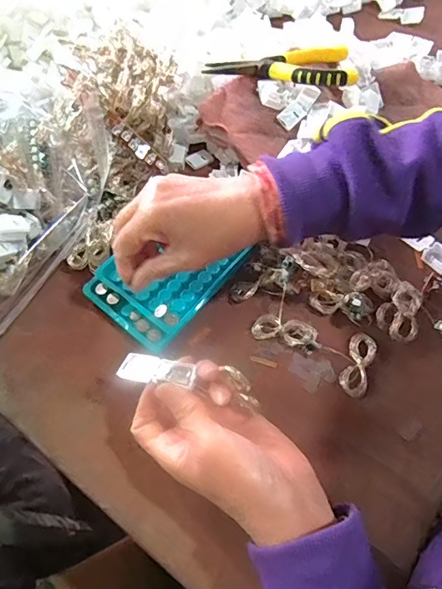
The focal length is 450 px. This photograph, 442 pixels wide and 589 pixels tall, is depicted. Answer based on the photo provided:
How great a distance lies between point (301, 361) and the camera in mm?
373

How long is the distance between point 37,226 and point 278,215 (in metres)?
0.24

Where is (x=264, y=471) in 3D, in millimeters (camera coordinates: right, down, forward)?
(25, 103, 266)

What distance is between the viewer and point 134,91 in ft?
1.39

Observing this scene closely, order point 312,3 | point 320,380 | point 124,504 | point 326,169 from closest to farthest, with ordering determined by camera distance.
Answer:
1. point 326,169
2. point 124,504
3. point 320,380
4. point 312,3

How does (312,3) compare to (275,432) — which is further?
(312,3)

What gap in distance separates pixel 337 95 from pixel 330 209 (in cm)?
26.9

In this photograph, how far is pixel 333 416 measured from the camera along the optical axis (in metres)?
0.35

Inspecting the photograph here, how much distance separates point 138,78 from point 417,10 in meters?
0.41

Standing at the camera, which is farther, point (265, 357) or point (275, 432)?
point (265, 357)

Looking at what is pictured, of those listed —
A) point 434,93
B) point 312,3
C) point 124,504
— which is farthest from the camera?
point 312,3

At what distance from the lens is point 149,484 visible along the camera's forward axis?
33.6 centimetres

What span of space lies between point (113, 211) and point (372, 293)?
25.6 centimetres

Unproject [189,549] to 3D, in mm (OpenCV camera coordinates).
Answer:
(-22, 175, 315)

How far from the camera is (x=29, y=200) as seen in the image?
0.41m

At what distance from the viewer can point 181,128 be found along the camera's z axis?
1.649ft

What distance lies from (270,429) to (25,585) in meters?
0.61

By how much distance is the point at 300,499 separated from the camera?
264 mm

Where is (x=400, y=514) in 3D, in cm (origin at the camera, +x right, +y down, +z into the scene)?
(12.4, 15.2, 31.8)

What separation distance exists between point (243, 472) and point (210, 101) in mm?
373

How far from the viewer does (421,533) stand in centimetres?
31.4

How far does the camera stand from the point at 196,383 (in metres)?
0.30

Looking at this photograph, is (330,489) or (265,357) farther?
(265,357)
